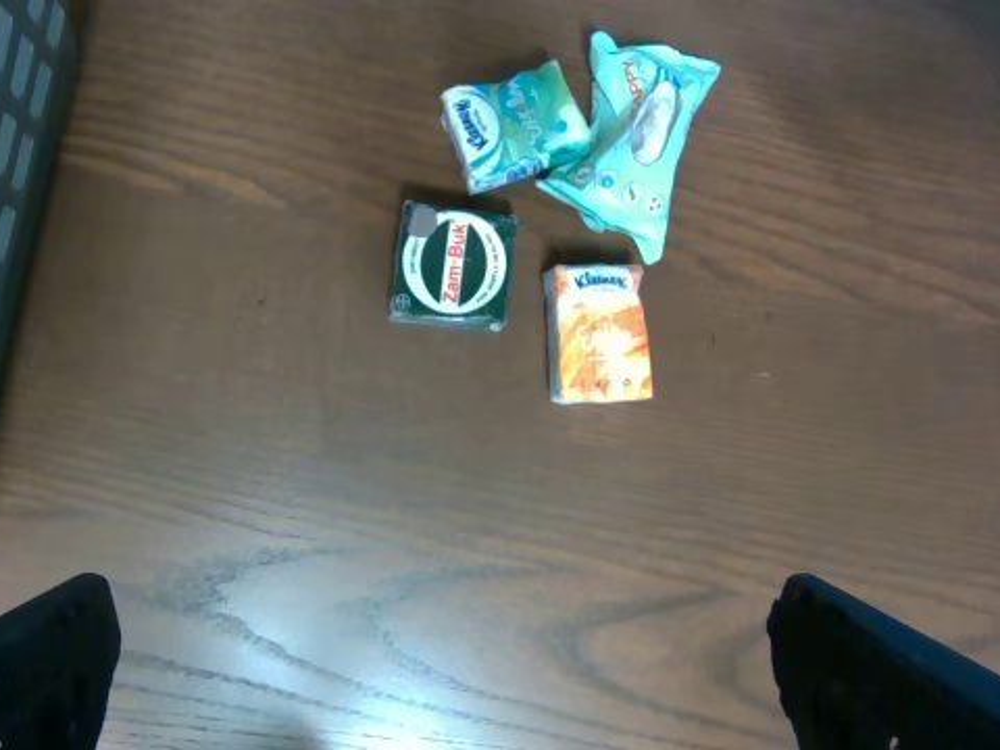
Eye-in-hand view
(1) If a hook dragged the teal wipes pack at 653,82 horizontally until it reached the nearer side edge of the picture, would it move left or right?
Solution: right
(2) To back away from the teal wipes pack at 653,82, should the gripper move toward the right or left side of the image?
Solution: left
